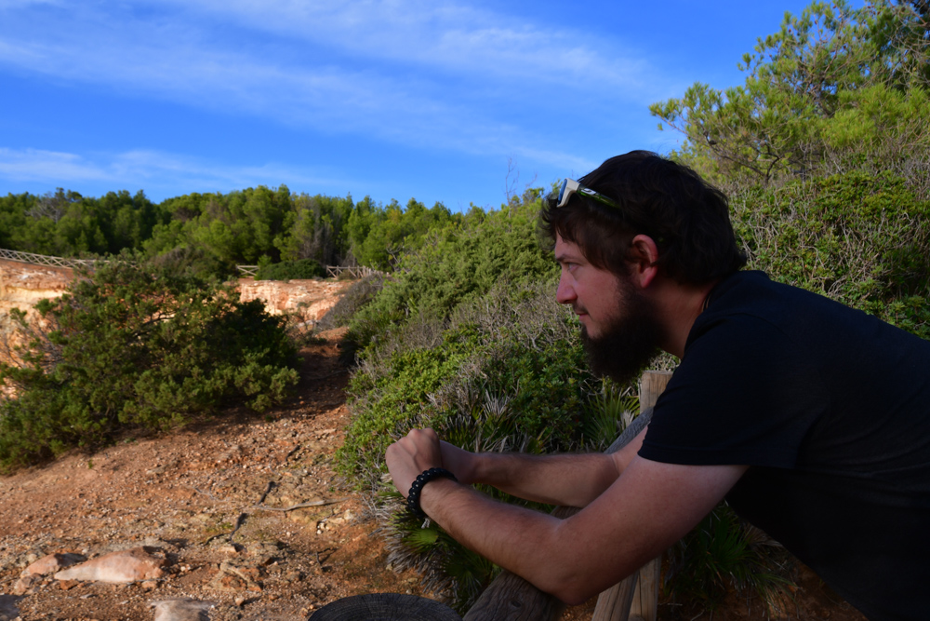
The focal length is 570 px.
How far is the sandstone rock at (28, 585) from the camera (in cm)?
352.0
